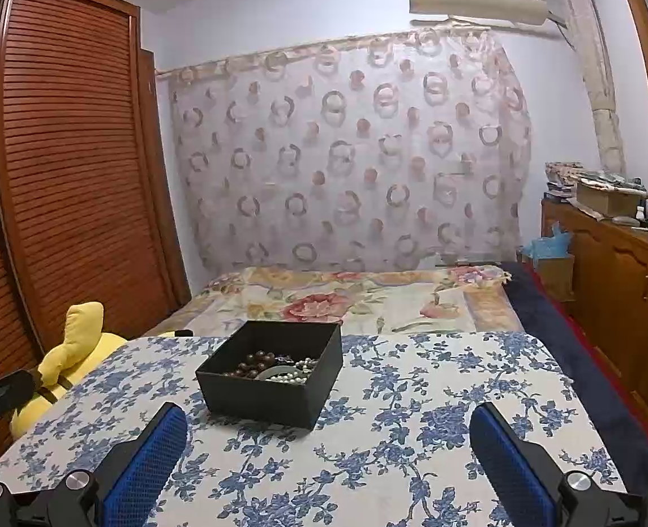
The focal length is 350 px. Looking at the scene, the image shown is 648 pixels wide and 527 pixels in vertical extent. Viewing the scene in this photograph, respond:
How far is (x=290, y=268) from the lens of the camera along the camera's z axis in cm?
239.1

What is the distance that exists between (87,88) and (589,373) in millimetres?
1810

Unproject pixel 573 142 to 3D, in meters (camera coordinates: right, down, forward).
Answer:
(1.652, -0.882, 1.803)

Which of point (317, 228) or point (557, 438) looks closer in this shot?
point (557, 438)

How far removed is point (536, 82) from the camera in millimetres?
1751

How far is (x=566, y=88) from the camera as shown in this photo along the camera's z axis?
1.699 metres

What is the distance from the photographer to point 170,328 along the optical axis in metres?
1.141

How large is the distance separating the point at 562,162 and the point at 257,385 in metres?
2.423

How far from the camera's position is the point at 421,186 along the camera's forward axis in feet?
6.895

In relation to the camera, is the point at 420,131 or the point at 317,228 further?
the point at 317,228

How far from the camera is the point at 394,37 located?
1.850 meters

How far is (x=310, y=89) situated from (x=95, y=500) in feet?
7.550

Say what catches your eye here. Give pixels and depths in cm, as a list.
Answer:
- blue-flowered cloth (364,495): 23.3 cm
- yellow plush toy (71,350): 60.7 cm
- black open box (267,395): 31.9 cm

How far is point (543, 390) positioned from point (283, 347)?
1.073 ft

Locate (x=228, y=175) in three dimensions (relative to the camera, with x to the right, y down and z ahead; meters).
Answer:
(-0.641, -0.611, 2.264)

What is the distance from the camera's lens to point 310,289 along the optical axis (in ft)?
4.858

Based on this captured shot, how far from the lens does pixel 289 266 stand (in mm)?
2390

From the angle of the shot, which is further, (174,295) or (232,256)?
(232,256)
